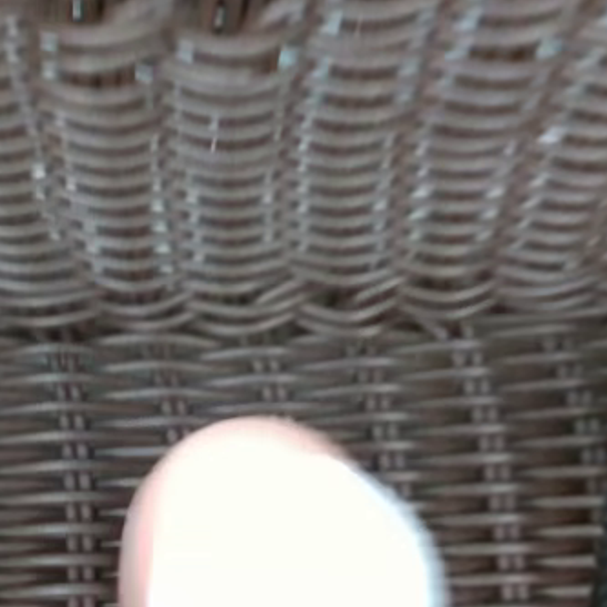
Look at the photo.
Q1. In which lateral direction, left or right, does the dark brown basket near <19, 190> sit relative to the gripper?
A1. left

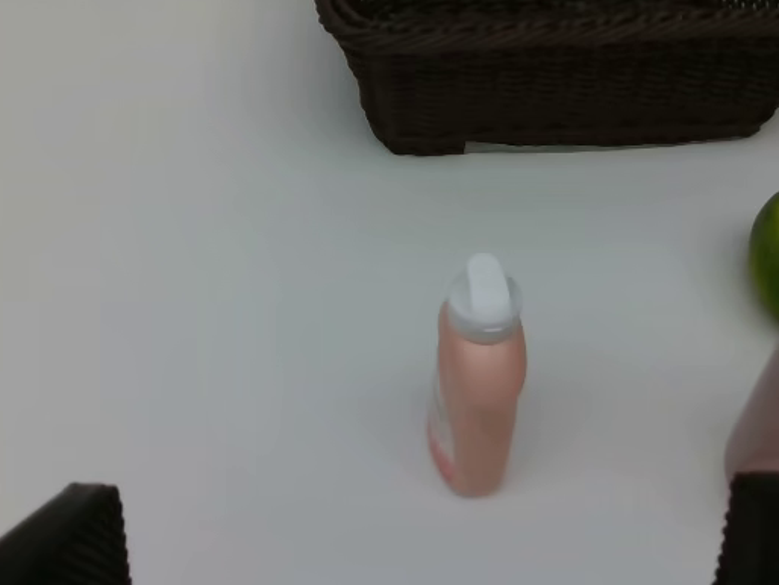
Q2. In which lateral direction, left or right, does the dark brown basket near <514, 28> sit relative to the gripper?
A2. right

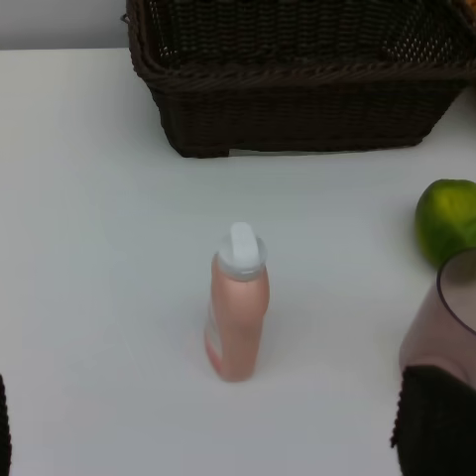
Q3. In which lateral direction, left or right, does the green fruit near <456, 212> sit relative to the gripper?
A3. right

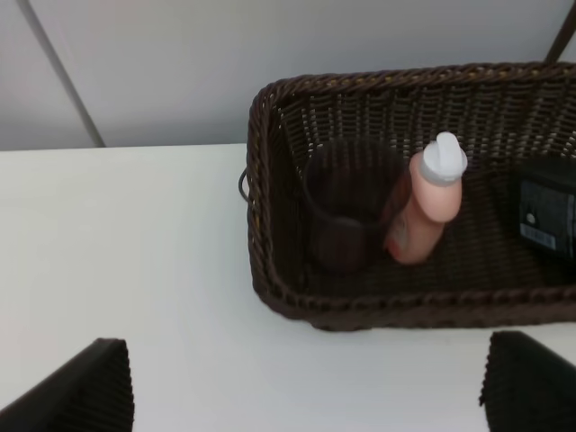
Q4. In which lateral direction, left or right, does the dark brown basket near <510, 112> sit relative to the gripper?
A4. right

